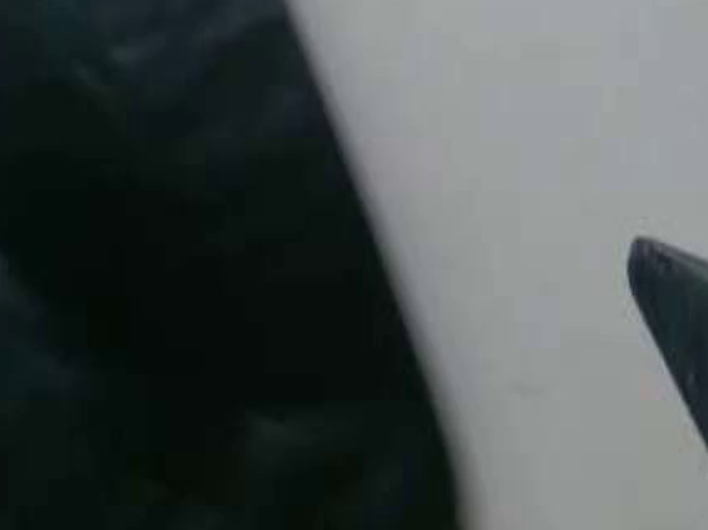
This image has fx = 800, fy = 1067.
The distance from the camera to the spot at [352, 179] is 0.35 metres.
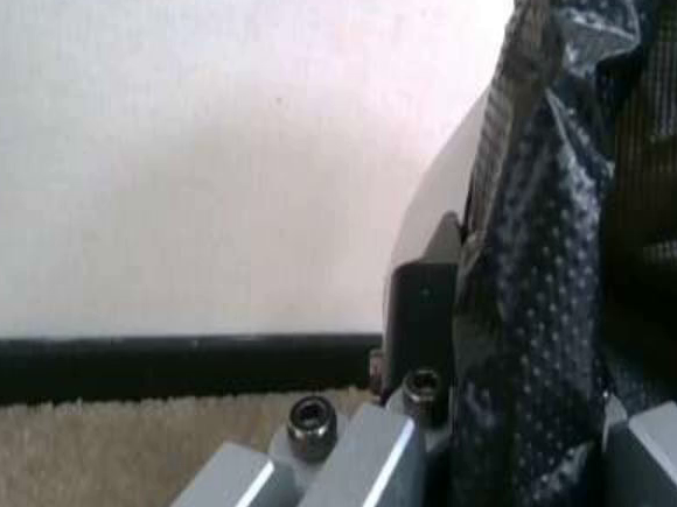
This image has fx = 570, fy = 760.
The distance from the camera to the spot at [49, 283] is 0.45 metres.
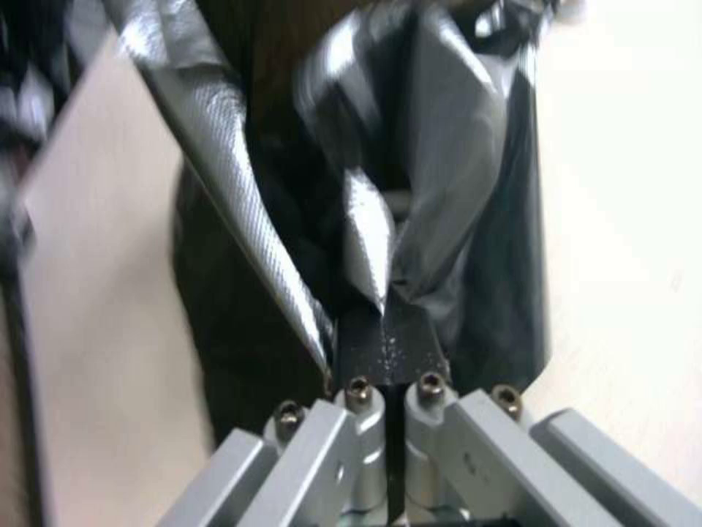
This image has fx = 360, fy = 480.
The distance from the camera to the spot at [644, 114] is 0.24 metres.
